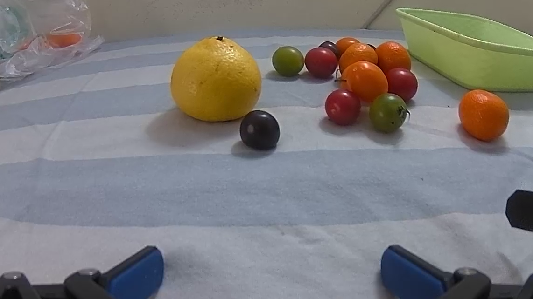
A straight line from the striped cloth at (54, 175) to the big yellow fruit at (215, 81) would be 0.126 m long.
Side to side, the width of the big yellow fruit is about 0.063 m.
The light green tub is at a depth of 0.261 m.
